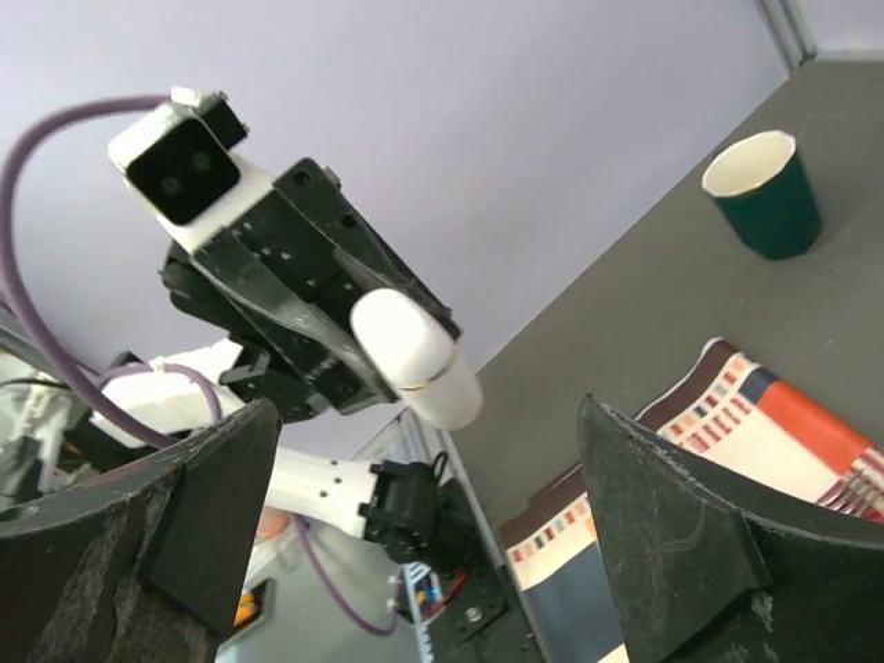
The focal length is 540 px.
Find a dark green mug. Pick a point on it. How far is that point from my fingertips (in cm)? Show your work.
Where the fingertips would meet: pixel (428, 409), depth ≈ 14.9 cm
Dark green mug: pixel (756, 183), depth ≈ 53.5 cm
Forward = object depth − fingertip depth = 53.5 − 14.9 = 38.6 cm
Right of the fingertips ≈ 31.7 cm
Down from the fingertips ≈ -17.3 cm
Distance = √(forward² + right² + down²) = √(38.6² + 31.7² + (-17.3)²) = 52.9 cm
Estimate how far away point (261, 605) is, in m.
0.81
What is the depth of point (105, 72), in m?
0.60
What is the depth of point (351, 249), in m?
0.23
